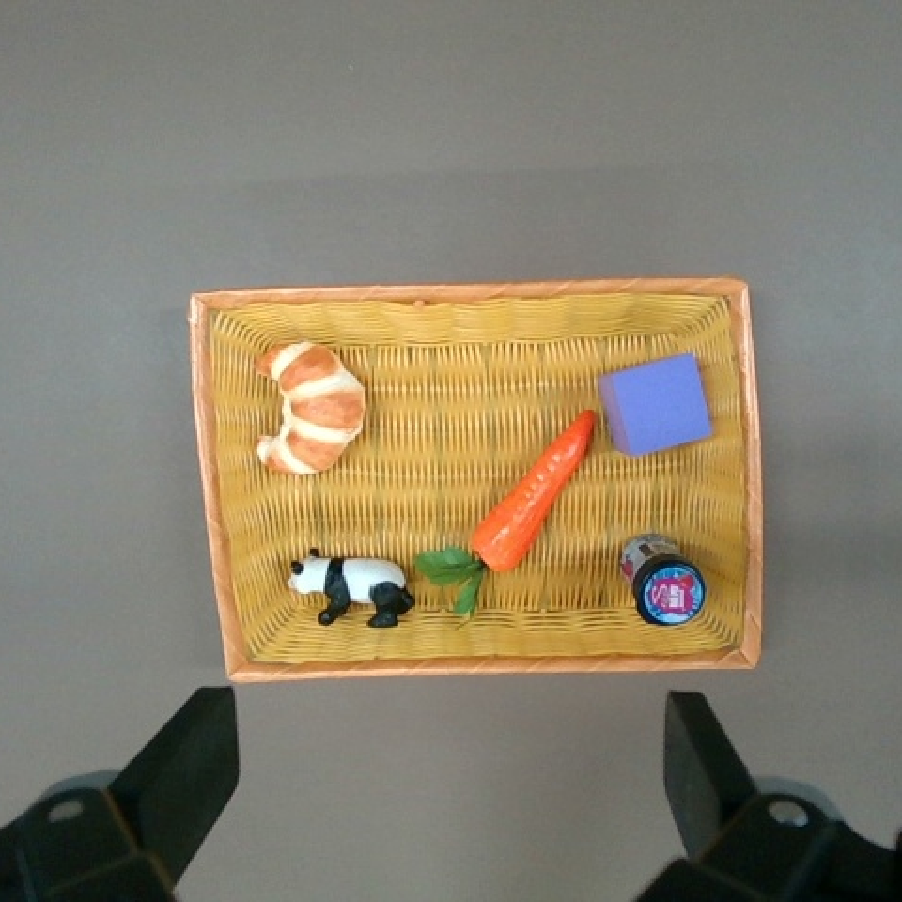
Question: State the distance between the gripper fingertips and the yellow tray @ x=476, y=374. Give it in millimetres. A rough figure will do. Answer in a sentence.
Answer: The gap is 428 millimeters.

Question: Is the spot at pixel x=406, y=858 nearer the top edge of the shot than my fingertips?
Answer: Nope.

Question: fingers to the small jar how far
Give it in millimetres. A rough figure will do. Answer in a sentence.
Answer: It measures 361 millimeters.

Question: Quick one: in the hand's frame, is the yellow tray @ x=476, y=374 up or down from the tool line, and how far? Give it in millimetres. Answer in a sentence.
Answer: The TCP, moving up or down in the gripper's frame to center on the yellow tray @ x=476, y=374, needs to go 92 millimeters up.

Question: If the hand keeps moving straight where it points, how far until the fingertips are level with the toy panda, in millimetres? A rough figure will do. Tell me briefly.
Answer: Around 385 millimeters forward.

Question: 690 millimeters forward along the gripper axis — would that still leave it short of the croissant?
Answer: nope

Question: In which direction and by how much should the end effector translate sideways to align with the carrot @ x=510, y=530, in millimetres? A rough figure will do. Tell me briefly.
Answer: Approximately 20 millimeters right.

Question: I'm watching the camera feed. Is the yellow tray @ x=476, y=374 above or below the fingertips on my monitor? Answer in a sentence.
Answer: The yellow tray @ x=476, y=374 appears above the fingertips in the frame.

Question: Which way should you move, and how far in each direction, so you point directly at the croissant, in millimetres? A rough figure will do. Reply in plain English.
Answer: 116 millimeters left and 77 millimeters up to line up with the croissant.

